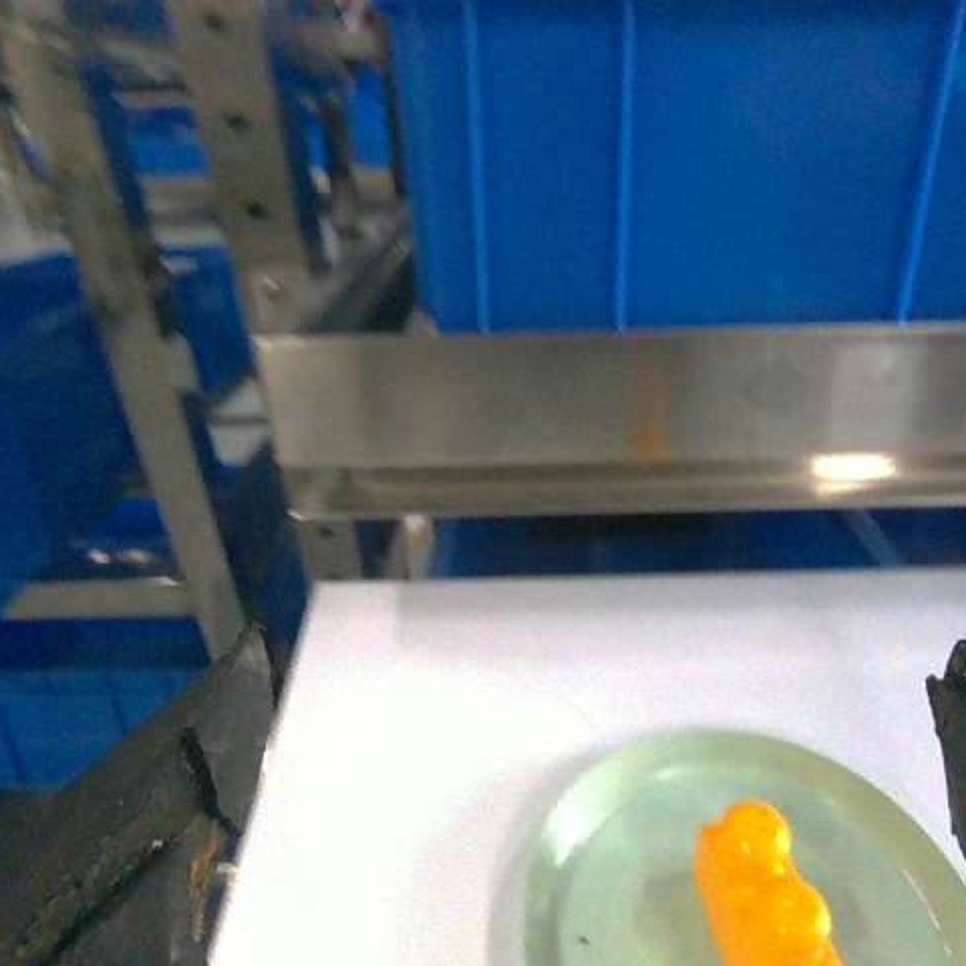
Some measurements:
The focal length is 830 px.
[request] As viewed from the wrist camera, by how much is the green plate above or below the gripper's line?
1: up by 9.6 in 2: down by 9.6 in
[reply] 2
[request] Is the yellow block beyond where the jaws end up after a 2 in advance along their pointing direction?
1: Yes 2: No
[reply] 1
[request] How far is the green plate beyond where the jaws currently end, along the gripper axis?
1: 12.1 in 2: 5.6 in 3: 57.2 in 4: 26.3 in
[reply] 2
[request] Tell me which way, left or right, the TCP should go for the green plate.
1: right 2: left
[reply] 1
